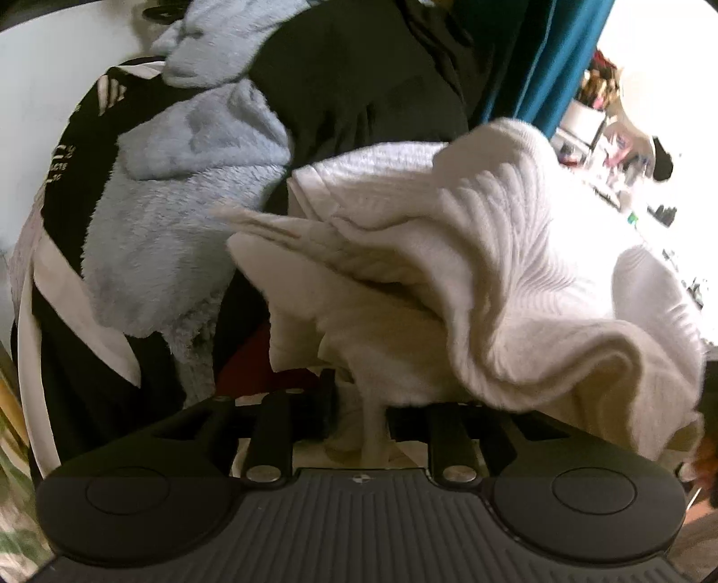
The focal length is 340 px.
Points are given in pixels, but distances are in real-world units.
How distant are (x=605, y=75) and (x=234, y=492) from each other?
0.929 meters

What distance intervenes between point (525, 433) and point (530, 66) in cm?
33.9

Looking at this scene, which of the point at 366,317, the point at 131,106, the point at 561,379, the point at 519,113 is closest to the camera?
the point at 561,379

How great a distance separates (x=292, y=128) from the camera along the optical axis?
7.72 inches

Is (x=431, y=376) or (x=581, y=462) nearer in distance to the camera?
(x=581, y=462)

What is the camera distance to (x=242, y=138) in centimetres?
18.8

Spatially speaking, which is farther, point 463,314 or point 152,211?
point 152,211

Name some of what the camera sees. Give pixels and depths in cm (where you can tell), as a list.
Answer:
- white ribbed knit garment (471, 268): 8.6 cm
- light blue fleece (179, 215): 17.3 cm
- cluttered table (628, 179)

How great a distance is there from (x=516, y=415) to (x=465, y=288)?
0.125 feet

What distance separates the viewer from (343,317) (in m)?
0.103

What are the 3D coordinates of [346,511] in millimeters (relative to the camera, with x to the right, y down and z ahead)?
(-2, 37, 49)

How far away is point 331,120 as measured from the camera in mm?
198

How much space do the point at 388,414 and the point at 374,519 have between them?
0.048m

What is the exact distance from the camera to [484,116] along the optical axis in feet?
0.989

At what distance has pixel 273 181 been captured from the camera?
0.621 feet

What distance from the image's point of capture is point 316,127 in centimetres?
19.7

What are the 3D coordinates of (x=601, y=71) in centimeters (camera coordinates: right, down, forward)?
(57.0, -53.2, 48.9)

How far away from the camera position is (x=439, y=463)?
0.063 metres
